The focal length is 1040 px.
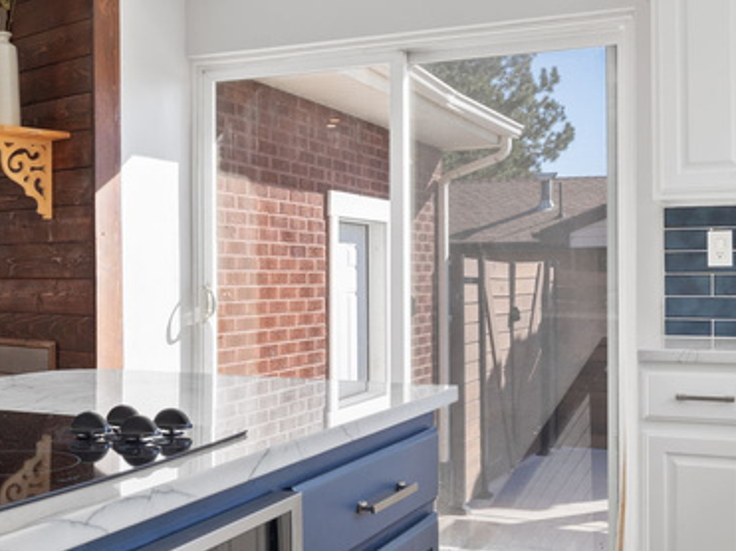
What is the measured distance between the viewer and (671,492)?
295 cm

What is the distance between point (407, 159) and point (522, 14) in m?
0.68

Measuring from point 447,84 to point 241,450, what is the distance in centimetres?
289

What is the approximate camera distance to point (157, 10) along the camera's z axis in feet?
13.2

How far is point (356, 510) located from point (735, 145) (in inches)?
76.8

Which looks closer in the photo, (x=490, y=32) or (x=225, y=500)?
(x=225, y=500)

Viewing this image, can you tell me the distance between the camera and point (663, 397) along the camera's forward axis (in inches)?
116

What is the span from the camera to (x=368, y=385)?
1940 mm

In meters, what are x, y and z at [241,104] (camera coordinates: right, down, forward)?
(-0.53, -0.71, 4.26)

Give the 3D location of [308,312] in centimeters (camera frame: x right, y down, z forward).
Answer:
(-24, 15, 416)

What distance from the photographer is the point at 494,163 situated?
3816 millimetres

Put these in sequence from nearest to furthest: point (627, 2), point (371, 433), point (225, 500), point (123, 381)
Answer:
point (225, 500) → point (371, 433) → point (123, 381) → point (627, 2)

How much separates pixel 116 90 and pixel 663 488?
2315mm

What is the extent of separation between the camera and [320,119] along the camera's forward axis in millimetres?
4149

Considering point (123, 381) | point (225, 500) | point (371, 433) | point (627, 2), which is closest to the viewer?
point (225, 500)

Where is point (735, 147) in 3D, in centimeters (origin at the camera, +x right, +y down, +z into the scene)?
(104, -37, 304)

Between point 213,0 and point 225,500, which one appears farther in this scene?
point 213,0

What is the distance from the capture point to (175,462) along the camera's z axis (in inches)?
45.8

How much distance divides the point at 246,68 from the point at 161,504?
10.9ft

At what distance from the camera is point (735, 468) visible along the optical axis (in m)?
2.88

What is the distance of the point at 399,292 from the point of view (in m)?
3.96

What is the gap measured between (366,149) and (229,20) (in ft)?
2.53

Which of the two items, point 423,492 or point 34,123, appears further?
point 34,123
